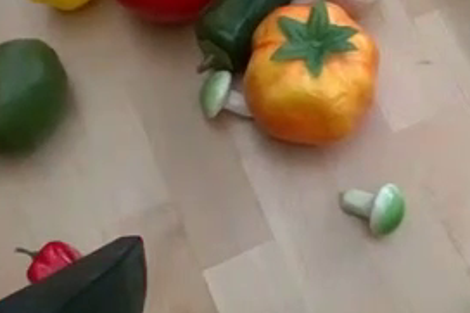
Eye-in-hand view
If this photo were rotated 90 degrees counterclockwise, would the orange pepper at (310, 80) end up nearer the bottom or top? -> top
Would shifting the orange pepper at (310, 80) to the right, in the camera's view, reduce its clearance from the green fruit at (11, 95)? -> no
